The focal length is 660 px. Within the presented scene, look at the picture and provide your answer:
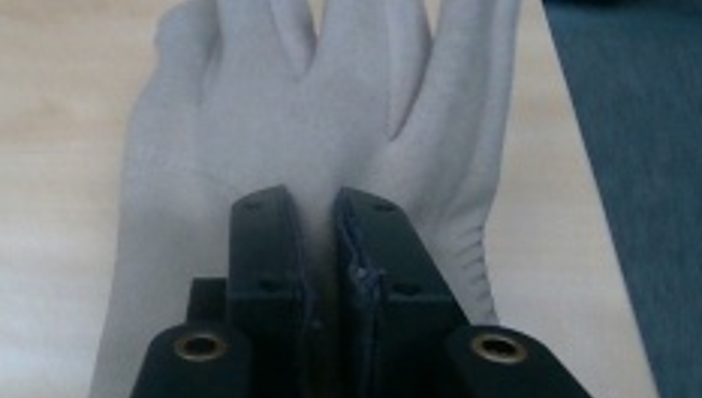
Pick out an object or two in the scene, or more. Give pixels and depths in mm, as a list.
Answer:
- beige glove (317, 94): 122 mm

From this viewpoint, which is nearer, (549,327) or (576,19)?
(549,327)

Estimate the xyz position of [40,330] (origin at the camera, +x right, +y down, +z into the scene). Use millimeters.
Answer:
(-91, 38, 180)

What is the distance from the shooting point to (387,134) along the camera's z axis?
118mm

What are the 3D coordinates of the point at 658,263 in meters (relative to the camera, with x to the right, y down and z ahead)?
(0.432, 0.094, 1.012)

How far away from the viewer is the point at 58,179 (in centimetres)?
21.2

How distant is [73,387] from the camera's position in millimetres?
171

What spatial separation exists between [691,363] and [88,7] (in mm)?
910

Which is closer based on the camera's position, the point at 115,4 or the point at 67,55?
the point at 67,55

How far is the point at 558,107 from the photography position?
256 millimetres

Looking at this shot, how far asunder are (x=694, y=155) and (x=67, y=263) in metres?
1.14

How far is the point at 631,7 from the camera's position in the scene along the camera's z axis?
4.449ft

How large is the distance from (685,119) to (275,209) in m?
1.24

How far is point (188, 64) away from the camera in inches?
5.93

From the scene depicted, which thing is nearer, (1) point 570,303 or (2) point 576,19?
(1) point 570,303

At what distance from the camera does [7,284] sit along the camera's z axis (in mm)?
187

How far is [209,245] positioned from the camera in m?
0.12

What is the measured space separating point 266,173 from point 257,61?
3.2 cm
